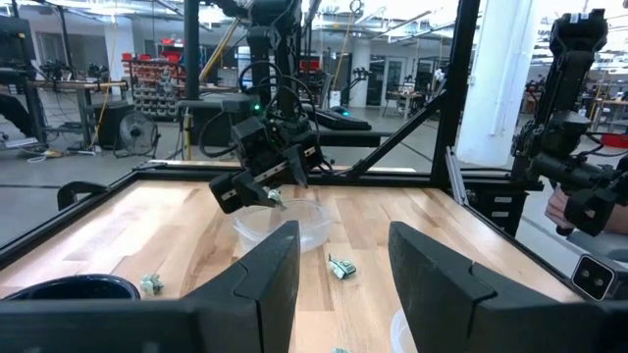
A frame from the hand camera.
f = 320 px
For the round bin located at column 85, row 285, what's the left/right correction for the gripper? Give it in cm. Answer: That's 20.9 centimetres left.
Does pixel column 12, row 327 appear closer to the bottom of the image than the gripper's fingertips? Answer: Yes.
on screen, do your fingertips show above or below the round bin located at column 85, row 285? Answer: The fingertips appear above the round bin located at column 85, row 285 in the picture.
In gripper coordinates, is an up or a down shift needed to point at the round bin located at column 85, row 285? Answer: The gripper should go down.
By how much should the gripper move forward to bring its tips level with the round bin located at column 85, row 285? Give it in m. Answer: About 0.125 metres.
